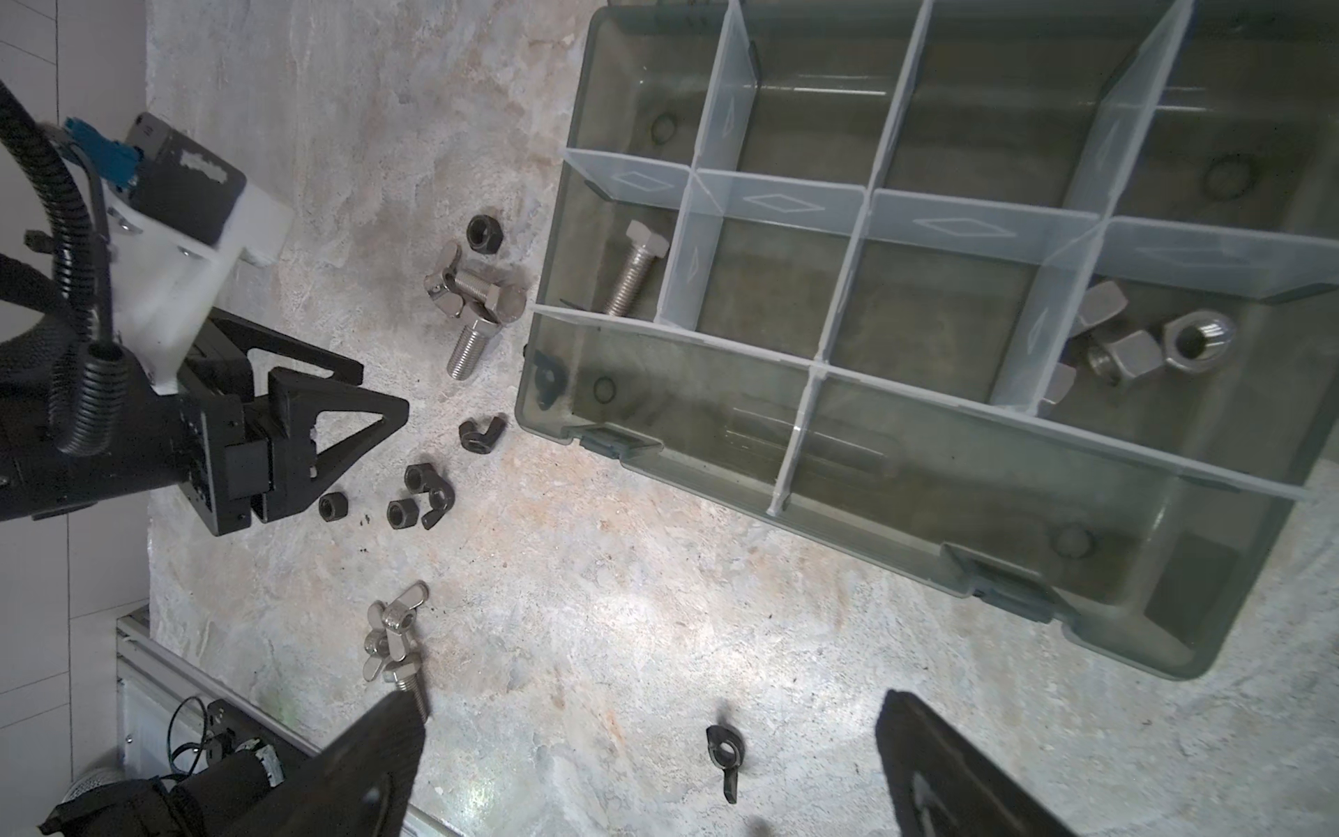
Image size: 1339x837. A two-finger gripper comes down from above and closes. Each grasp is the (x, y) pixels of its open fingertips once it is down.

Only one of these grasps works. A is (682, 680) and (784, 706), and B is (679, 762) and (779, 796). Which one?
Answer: B

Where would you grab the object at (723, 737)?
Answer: [[705, 694], [747, 822]]

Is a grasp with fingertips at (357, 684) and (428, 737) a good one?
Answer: No

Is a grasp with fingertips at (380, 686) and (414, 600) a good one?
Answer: No

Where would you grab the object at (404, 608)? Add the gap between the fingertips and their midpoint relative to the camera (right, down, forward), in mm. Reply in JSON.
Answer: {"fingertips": [[360, 640], [436, 650]], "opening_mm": 86, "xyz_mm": [-199, 144, 374]}

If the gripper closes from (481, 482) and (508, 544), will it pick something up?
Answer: No

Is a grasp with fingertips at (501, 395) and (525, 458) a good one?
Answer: No

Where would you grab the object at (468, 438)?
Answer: [[478, 412], [498, 464]]

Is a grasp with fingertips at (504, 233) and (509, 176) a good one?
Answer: No

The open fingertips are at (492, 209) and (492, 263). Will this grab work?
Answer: Yes

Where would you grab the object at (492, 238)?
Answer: [[462, 234], [517, 242]]

